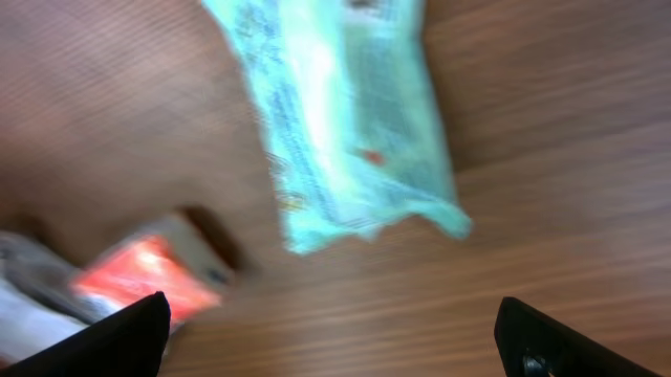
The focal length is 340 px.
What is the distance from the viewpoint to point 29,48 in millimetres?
173

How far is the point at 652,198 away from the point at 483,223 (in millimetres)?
71

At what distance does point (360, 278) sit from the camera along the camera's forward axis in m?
0.193

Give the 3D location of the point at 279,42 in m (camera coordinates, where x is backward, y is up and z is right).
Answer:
(-0.135, 0.057, -0.021)

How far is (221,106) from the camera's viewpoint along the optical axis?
16.7 cm

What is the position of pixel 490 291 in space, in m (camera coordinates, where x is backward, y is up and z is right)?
(-0.183, -0.056, 0.085)

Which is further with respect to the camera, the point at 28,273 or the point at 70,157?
the point at 28,273

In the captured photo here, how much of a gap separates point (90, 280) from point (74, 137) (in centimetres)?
8.1

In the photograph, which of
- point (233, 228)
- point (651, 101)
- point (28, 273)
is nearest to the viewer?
point (651, 101)

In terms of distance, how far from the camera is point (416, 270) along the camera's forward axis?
0.607 ft

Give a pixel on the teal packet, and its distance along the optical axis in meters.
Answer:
(346,115), 0.142 meters

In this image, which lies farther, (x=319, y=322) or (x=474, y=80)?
(x=319, y=322)

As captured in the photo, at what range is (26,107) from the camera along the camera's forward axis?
0.187 meters

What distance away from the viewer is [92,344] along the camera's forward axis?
66 millimetres

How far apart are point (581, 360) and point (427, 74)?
4.57 inches

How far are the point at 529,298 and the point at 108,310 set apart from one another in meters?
0.233

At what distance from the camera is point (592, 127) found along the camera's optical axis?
0.143 m

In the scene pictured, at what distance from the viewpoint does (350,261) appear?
0.190 meters
